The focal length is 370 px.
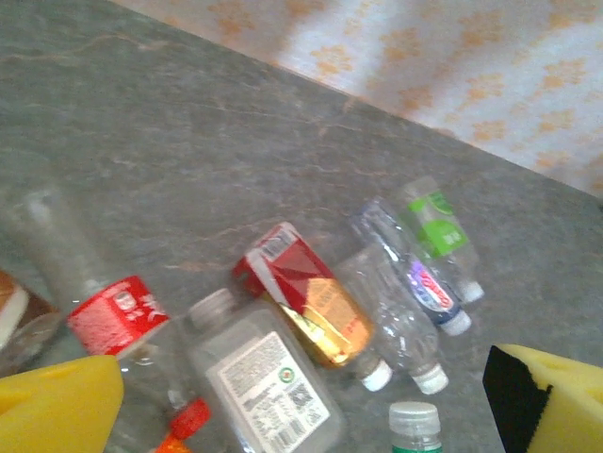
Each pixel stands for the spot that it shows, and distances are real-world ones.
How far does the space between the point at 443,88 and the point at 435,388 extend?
0.405 metres

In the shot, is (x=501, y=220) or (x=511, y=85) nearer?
(x=511, y=85)

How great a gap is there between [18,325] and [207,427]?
16.9 centimetres

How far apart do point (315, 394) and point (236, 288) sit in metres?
0.127

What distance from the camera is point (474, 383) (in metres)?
0.441

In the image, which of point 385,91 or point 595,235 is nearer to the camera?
point 385,91

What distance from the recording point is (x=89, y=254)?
0.938 feet

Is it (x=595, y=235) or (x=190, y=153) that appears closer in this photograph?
(x=190, y=153)

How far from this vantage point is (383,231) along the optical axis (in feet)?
1.373

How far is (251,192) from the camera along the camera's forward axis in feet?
1.395

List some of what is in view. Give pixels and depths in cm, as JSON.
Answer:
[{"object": "white-label bottle", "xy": [268, 382], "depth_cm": 30.3}, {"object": "red label", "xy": [306, 270], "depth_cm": 34.1}, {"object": "green-label bottle", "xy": [435, 226], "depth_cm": 44.0}]

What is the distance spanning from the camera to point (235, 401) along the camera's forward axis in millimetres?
286

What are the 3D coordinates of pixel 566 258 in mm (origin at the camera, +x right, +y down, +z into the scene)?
(446, 51, 607)

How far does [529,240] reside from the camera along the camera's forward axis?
587 mm

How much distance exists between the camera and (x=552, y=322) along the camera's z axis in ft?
1.756

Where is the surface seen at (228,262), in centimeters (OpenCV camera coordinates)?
(-7.1, 3.6, 38.3)

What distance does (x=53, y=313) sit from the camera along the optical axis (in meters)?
0.268

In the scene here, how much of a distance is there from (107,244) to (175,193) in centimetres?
10.5
